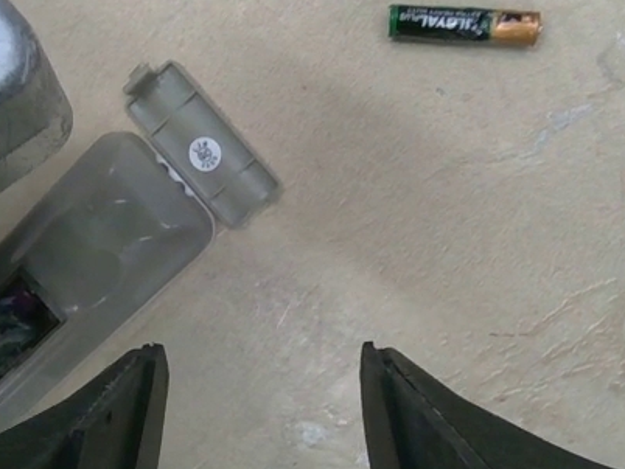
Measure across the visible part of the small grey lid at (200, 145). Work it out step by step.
Real span ≈ 6.2 cm
Opposite edges: (135, 68), (257, 212)
Span in pixels = √((257 - 135)² + (212 - 68)²) = 189 px
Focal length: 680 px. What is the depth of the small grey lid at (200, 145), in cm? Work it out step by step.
Depth = focal length · real span / span in pixels = 680 · 6.2 / 189 = 22.3 cm
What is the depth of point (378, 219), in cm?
21.9
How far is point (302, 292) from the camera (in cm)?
22.8
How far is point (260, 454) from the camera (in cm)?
24.2
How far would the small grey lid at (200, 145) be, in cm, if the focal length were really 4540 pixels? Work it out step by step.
Depth = focal length · real span / span in pixels = 4540 · 6.2 / 189 = 148.9 cm
